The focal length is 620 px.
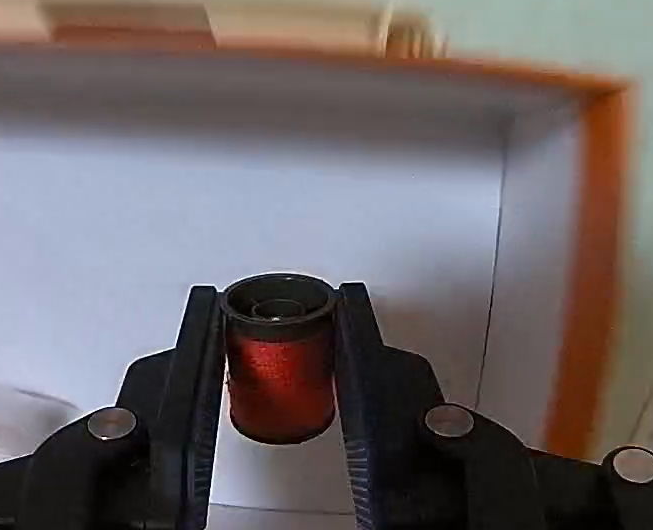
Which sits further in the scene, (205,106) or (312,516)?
(312,516)

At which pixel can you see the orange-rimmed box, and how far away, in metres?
[601, 227], 0.166 metres

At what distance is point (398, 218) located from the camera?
6.42 inches

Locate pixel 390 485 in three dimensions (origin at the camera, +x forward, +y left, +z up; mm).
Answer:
(77, -9, -29)

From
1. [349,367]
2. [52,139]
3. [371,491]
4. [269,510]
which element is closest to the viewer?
[371,491]

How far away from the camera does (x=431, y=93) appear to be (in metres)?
0.15

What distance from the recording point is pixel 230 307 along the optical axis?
0.371 feet

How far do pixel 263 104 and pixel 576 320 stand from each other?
0.356ft

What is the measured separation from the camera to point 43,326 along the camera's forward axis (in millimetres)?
164

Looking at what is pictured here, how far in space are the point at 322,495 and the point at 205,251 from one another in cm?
8.1

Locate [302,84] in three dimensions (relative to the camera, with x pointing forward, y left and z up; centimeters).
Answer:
(15.1, 0.6, 4.6)

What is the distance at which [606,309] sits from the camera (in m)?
0.17

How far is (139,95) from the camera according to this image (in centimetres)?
15.3

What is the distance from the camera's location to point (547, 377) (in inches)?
6.80

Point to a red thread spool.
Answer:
(278, 372)

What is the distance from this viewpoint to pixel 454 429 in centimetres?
8.2

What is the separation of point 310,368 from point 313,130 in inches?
2.76

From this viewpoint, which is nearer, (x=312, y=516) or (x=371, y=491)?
(x=371, y=491)

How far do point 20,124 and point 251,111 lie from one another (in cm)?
6.6
